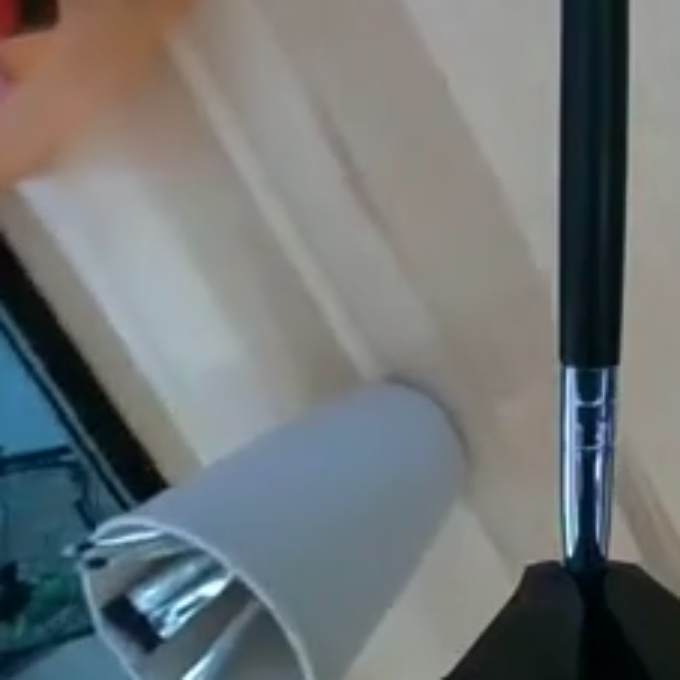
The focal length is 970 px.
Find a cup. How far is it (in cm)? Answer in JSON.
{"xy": [316, 507], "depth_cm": 29.3}
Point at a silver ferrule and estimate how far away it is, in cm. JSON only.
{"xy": [588, 384], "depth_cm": 10.3}
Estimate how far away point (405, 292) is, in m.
0.345
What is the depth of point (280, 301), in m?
0.374
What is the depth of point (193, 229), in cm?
37.6
